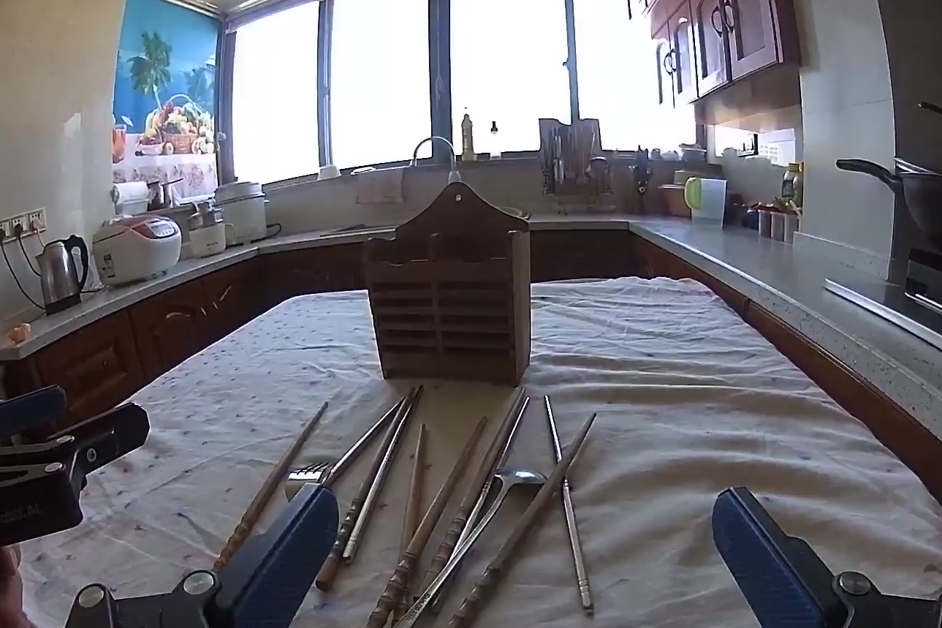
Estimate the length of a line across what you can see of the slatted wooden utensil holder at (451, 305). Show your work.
Actual size ≈ 19.4 cm
Edges: (446, 184), (446, 379)
Size in pixels = 379 − 184 = 195 px
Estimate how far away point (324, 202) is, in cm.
199.7
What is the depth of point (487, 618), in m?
0.18
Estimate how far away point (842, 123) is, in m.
0.65
